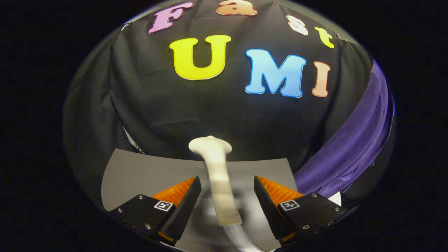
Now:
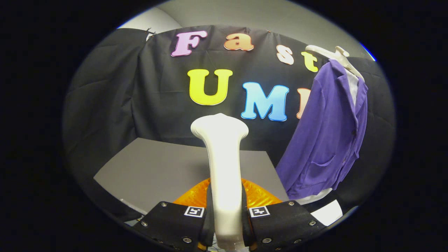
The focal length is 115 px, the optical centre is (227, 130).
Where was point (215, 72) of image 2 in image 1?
[207, 39]
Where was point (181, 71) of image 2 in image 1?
[161, 46]
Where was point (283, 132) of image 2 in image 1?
[297, 110]
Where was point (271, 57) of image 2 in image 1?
[280, 25]
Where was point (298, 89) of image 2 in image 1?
[315, 63]
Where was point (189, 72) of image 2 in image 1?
[171, 45]
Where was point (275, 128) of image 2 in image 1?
[289, 106]
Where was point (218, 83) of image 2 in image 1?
[212, 52]
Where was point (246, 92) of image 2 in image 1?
[251, 61]
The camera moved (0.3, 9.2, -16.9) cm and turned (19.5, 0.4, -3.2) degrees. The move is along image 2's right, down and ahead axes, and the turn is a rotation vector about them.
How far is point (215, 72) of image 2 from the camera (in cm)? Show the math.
In image 1: (207, 39)
Lens distortion: too large to triangulate
Estimated depth ≈ 71.8 cm
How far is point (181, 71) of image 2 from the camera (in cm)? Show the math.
In image 1: (161, 46)
Lens distortion: too large to triangulate
Estimated depth ≈ 67.0 cm
